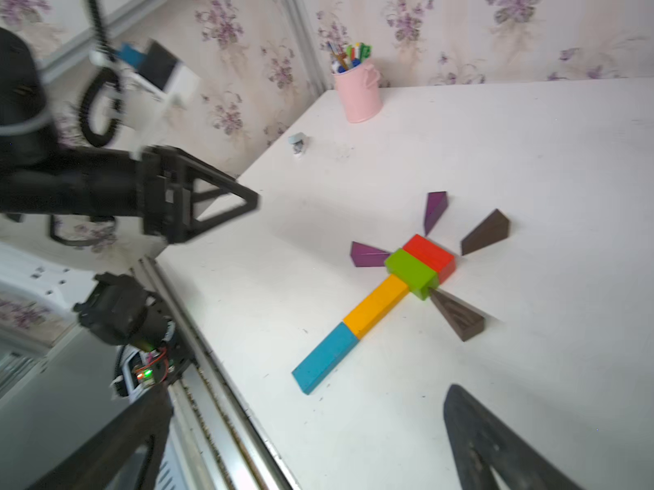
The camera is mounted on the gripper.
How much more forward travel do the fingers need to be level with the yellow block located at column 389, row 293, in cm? About 23.4 centimetres along the axis.
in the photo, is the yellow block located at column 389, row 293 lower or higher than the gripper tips The yellow block located at column 389, row 293 is higher in the photo.
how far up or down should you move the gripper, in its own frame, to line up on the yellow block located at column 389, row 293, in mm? The gripper should go 128 millimetres down.
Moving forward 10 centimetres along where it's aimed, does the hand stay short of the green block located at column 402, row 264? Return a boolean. True
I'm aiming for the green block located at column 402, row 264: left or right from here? From what I can see, right.
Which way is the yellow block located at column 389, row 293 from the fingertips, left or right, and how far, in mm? From here, 113 millimetres to the right.
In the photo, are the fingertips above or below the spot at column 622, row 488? The fingertips appear above the spot at column 622, row 488 in the photo.
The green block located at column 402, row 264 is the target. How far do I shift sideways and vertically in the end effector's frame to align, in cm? It's 13.1 centimetres to the right and 9.6 centimetres down.
